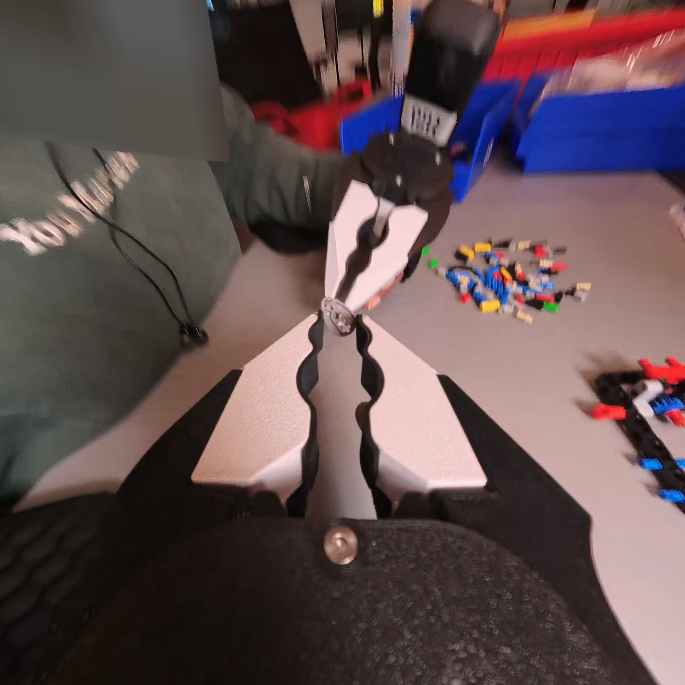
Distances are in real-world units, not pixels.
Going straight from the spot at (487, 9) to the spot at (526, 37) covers 84.7 cm.
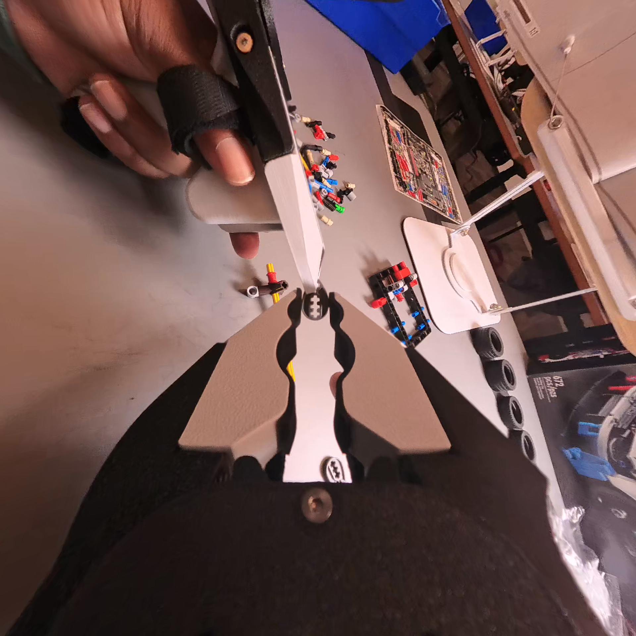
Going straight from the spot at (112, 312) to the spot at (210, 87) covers 11.7 cm.
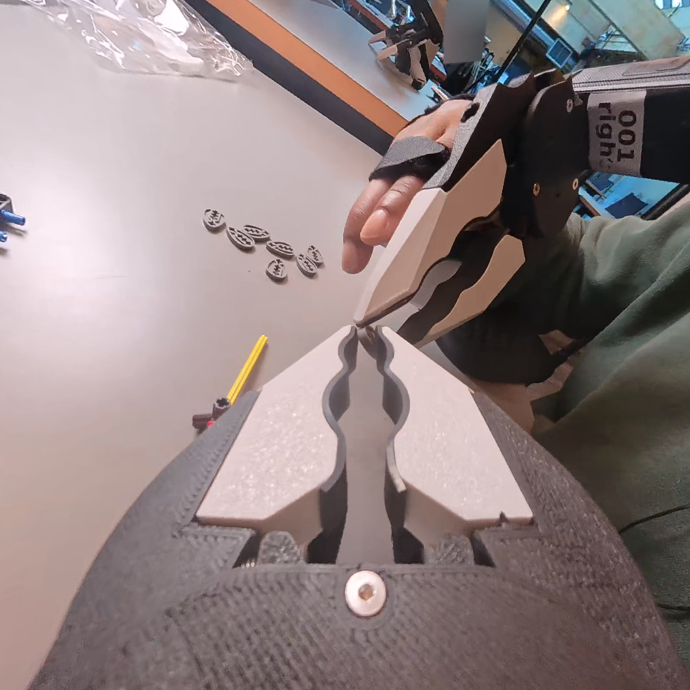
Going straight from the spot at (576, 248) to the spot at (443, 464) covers 38.2 cm.
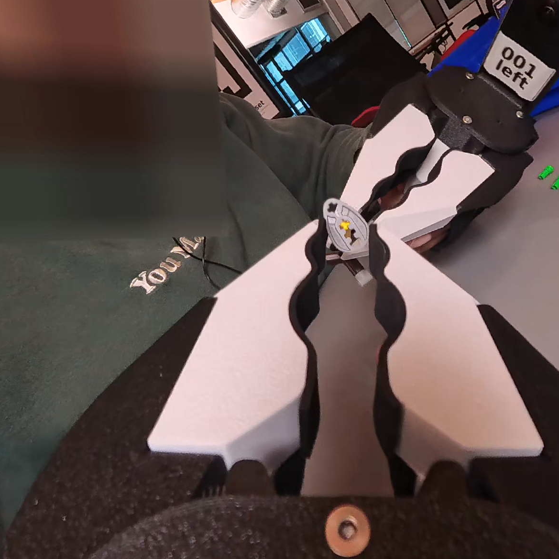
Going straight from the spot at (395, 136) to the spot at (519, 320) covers 12.2 cm.
